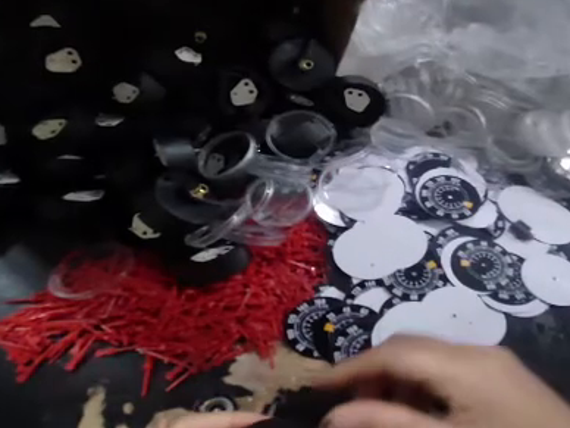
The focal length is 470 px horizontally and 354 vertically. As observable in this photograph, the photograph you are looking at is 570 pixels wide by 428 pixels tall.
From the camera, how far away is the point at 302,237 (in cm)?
32.3

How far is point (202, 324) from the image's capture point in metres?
0.297

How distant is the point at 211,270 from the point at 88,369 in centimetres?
9.4

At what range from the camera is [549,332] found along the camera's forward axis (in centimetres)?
29.3

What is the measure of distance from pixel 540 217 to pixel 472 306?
0.107 meters

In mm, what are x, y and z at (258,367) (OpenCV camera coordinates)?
(-13, 116, 294)

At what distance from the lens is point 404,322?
0.970 ft

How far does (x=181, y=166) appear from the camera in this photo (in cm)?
32.2

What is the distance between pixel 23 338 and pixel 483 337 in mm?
266

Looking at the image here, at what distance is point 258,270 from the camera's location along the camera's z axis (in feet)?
1.005

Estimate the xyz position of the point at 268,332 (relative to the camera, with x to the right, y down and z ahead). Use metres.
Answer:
(-0.008, 0.090, 0.292)

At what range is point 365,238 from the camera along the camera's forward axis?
1.028ft

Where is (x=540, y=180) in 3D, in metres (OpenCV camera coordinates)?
(0.205, -0.035, 0.353)

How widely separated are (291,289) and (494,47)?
0.311 meters

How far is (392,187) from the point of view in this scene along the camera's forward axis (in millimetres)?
324

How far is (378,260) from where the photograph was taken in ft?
1.012
